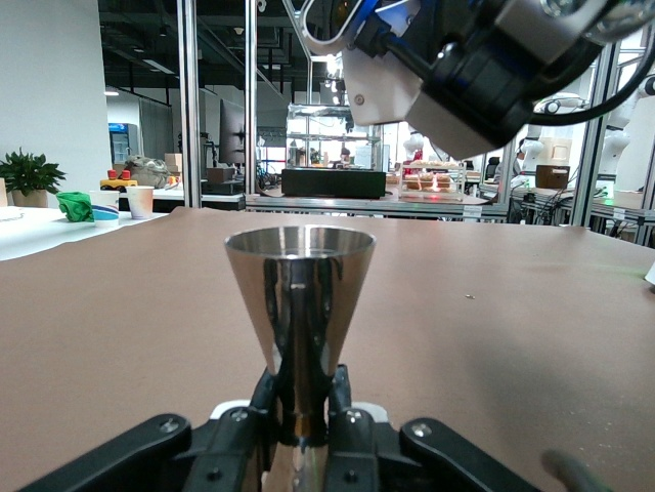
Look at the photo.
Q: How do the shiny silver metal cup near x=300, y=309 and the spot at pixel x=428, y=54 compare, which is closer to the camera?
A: the shiny silver metal cup near x=300, y=309
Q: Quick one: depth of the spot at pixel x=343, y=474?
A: about 87 millimetres
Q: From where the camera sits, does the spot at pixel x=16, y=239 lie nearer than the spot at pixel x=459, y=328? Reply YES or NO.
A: NO
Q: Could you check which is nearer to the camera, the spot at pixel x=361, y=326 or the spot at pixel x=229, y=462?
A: the spot at pixel x=229, y=462
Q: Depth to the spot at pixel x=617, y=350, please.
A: about 368 millimetres
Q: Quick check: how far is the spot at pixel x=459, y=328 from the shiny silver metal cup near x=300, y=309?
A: about 339 millimetres
